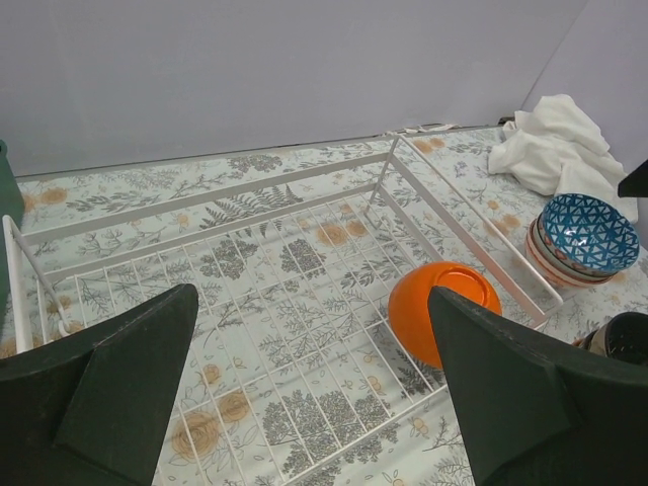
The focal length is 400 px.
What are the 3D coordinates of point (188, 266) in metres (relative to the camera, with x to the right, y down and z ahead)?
(-0.147, 0.023, 0.460)

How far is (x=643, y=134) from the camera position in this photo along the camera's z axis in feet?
2.124

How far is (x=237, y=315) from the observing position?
432mm

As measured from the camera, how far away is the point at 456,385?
123 mm

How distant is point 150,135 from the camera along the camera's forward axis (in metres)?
0.555

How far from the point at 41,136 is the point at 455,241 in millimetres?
567

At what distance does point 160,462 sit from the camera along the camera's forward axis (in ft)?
1.087

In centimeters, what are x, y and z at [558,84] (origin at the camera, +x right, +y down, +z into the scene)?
(46.8, -31.3, 75.7)

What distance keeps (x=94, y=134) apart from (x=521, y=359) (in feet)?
1.904

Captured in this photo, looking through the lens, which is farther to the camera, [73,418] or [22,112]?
[22,112]

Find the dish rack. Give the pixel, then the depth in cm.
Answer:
(305, 273), 48.4 cm

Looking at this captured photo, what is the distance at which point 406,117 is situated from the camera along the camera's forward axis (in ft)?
2.425

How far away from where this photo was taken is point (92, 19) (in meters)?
0.428

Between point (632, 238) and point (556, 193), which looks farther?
point (556, 193)

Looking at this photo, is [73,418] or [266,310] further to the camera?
[266,310]

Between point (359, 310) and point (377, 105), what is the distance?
15.47 inches

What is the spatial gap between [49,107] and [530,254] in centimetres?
63.1

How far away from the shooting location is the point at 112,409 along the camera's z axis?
90 mm
